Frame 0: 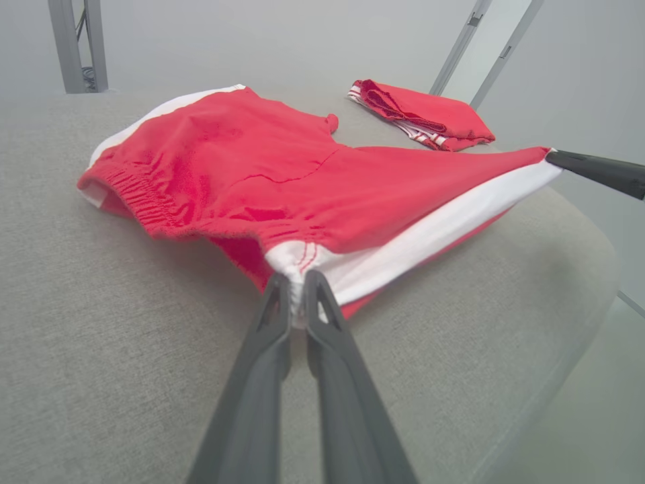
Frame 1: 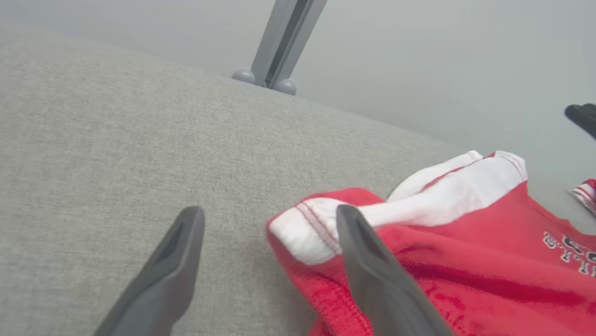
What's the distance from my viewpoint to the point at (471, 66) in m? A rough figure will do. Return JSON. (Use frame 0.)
{"estimate_m": 1.07}

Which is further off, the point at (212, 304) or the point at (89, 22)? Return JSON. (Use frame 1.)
{"estimate": "point at (89, 22)"}

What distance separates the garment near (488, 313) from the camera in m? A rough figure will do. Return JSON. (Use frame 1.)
{"estimate_m": 0.13}

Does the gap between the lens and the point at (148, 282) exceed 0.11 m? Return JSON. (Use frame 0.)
{"estimate": true}

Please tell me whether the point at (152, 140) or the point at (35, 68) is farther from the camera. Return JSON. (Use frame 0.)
{"estimate": "point at (35, 68)"}

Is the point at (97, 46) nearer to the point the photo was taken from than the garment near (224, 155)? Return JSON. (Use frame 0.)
{"estimate": false}

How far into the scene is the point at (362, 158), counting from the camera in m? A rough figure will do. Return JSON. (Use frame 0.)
{"estimate_m": 0.31}

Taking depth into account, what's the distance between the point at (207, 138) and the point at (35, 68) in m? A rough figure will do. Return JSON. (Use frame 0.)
{"estimate_m": 0.47}

